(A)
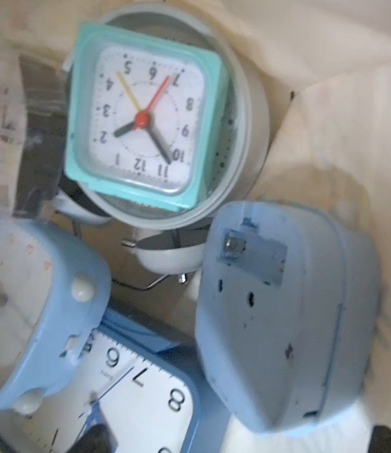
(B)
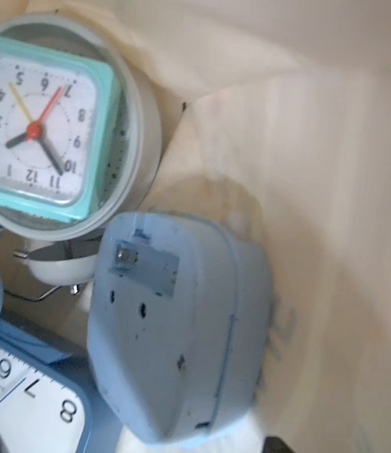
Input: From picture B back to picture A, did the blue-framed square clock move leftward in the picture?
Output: No.
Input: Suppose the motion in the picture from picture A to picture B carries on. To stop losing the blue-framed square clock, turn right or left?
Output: Left.
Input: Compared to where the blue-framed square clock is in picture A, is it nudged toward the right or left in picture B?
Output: Left.
